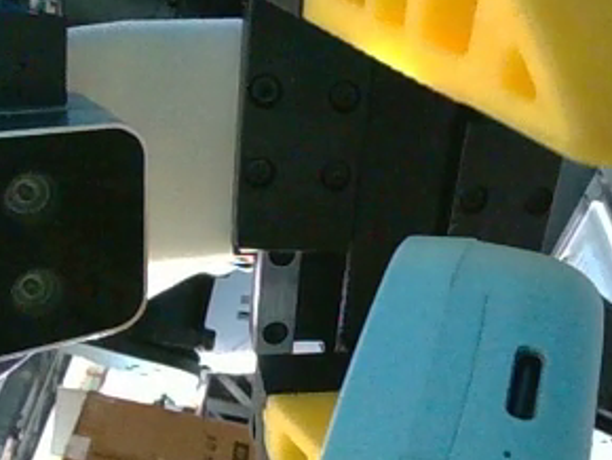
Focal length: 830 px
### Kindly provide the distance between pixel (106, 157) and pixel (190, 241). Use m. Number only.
0.035

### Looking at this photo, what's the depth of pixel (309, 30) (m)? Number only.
0.156

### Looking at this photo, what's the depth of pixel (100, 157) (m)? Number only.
0.149

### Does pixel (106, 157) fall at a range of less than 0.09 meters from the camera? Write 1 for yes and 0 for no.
0

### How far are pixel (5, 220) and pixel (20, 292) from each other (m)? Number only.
0.013

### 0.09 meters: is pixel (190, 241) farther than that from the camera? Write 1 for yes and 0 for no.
1

